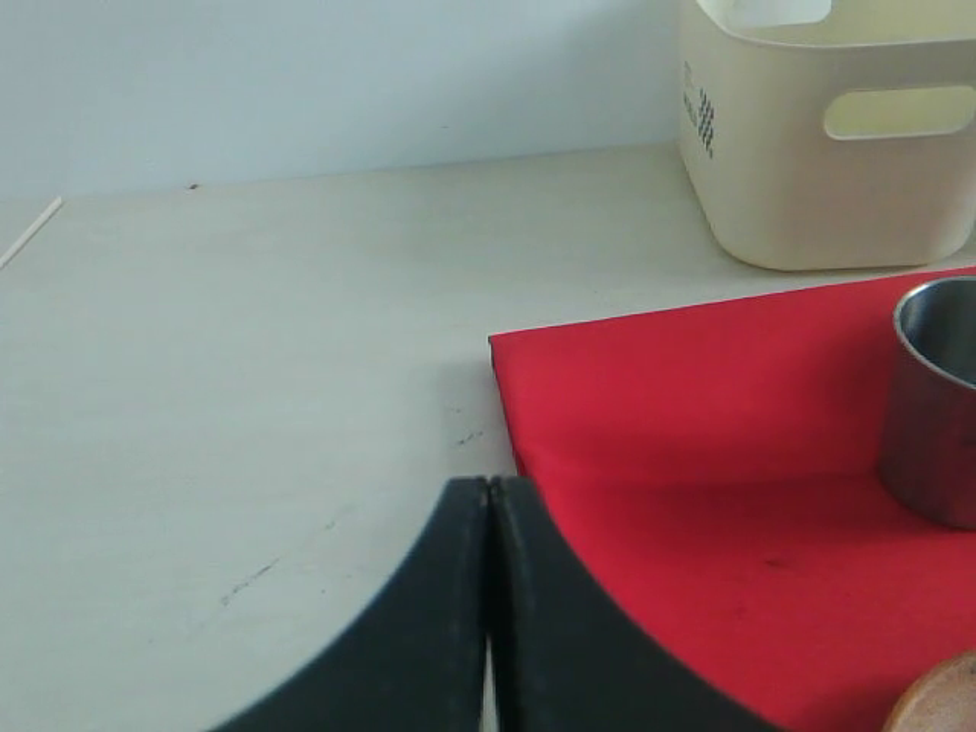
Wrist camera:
Measured sideways from the fingers, the position of the cup located at (926, 464) is 171 mm to the right.
The straight-line distance between the gripper tips and the red cloth located at (696, 443) is 249 mm.
Measured from the camera, the cup located at (926, 464) is 298 mm away.
